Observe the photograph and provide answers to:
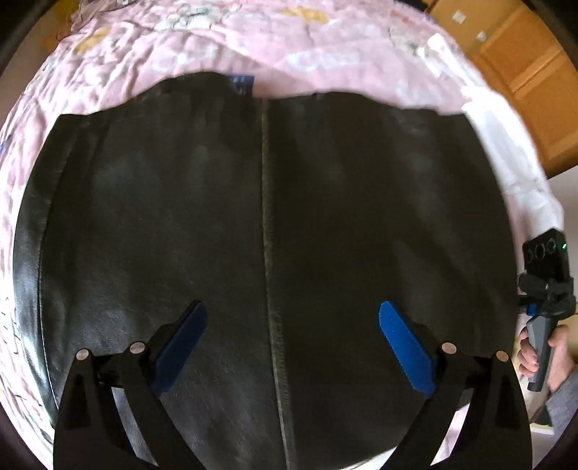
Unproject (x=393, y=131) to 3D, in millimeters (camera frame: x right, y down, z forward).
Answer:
(118, -123, 211)

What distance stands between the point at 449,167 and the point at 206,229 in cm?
27.0

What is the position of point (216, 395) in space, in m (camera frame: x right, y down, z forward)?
(-0.059, 0.125, 0.140)

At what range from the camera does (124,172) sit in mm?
163

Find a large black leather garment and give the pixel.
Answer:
(267, 224)

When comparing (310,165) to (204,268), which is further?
(310,165)

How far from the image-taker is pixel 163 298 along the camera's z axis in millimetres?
153

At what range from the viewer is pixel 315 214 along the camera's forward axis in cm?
18.2

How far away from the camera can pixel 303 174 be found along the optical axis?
0.19 m

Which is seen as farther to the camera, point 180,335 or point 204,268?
point 204,268

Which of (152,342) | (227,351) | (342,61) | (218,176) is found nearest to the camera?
(152,342)

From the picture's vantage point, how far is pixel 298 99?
209 mm

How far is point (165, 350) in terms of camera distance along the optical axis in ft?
0.22

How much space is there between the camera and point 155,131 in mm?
175

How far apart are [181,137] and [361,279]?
0.21 meters

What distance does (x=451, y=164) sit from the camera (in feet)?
0.67

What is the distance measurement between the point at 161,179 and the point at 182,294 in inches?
3.99

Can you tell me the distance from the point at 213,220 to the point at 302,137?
0.11 metres

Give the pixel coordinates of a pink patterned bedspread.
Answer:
(152, 54)
